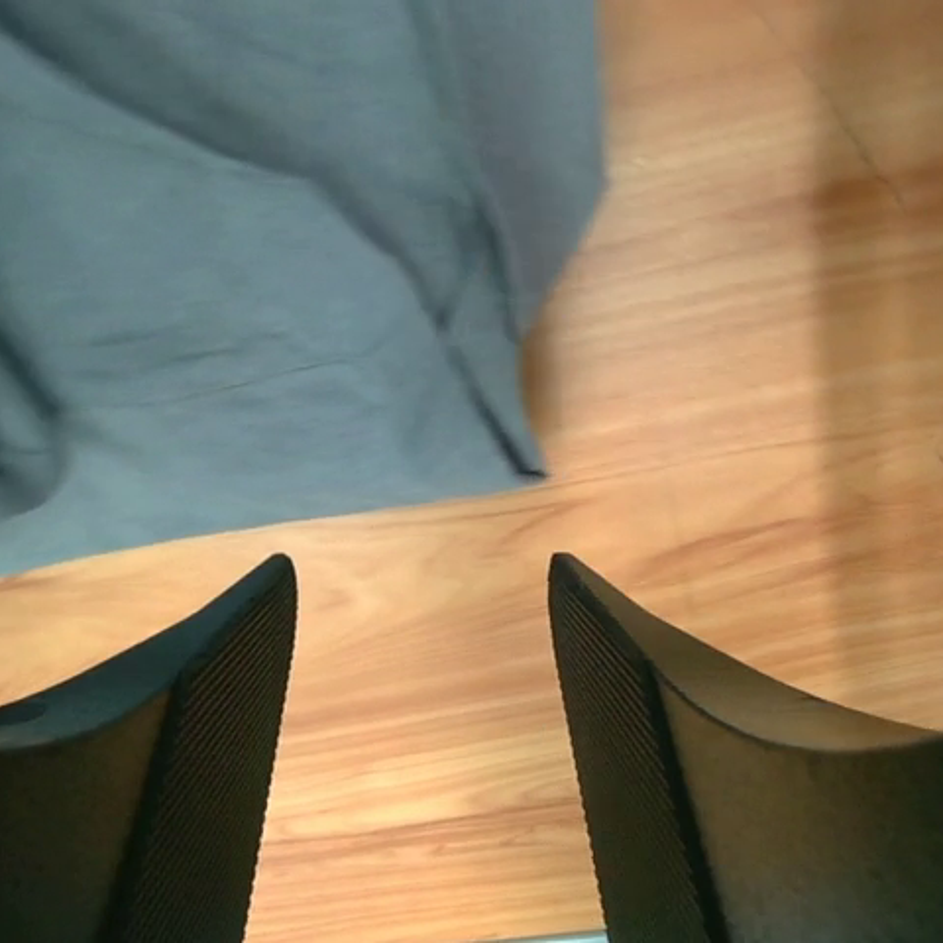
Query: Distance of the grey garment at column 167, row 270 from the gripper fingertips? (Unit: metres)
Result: 0.113 meters.
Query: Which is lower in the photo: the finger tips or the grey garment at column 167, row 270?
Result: The finger tips.
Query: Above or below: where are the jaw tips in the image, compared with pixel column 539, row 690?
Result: Above.
